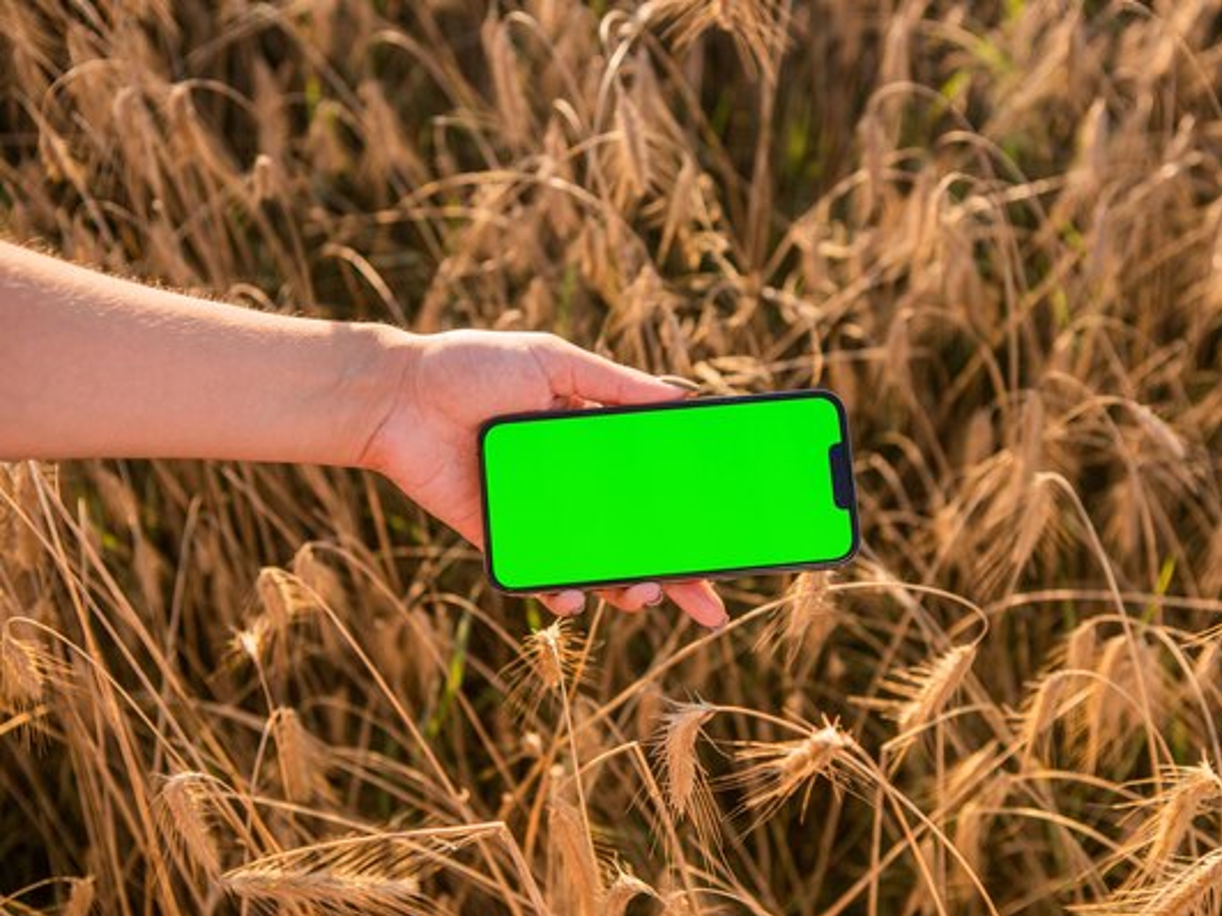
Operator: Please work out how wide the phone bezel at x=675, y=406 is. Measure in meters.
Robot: 0.069 meters
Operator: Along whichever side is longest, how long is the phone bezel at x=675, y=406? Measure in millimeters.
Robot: 147 millimeters
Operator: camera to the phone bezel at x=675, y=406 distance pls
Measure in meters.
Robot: 0.777 meters
